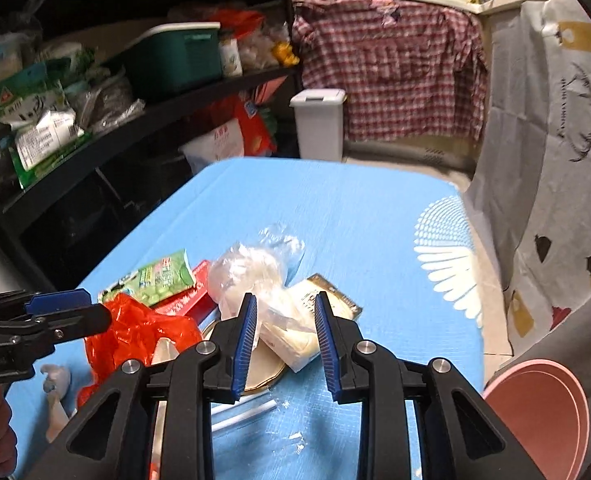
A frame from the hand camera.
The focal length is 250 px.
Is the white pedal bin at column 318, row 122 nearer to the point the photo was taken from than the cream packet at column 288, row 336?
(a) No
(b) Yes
(a) No
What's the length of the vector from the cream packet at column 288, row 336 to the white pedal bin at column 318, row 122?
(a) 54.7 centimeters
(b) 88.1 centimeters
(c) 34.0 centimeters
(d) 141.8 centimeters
(b) 88.1 centimeters
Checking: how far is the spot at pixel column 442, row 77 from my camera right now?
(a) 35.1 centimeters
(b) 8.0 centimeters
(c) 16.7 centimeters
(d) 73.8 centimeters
(d) 73.8 centimeters
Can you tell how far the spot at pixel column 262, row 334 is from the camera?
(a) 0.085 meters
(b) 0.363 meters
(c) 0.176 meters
(c) 0.176 meters
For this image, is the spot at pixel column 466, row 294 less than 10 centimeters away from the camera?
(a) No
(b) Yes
(a) No
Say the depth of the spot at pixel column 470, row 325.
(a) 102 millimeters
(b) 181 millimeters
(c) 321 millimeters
(b) 181 millimeters
